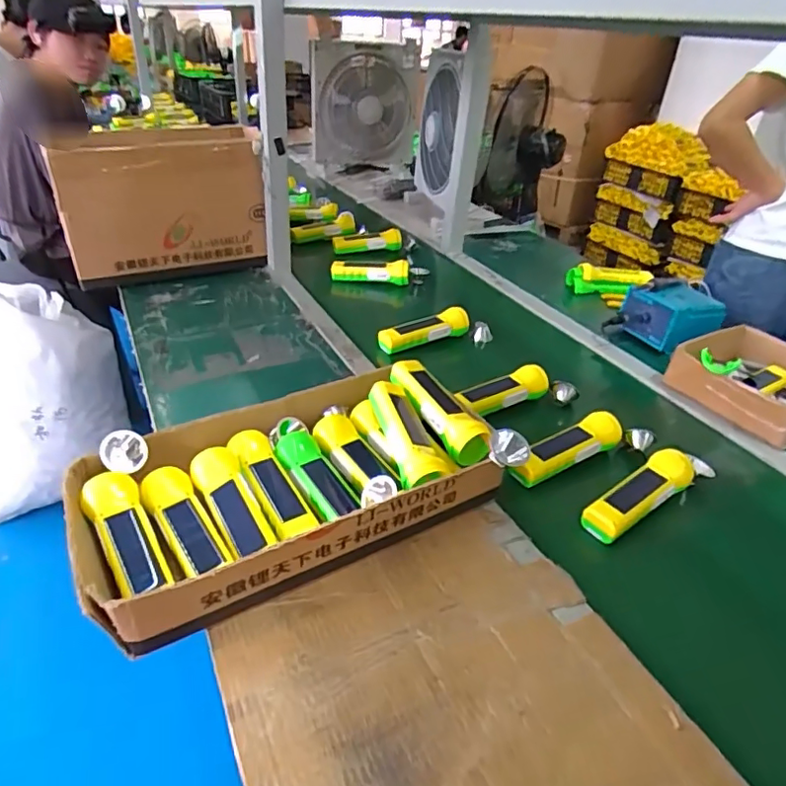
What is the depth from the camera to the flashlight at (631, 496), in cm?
66.2
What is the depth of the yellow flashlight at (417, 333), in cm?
97.9
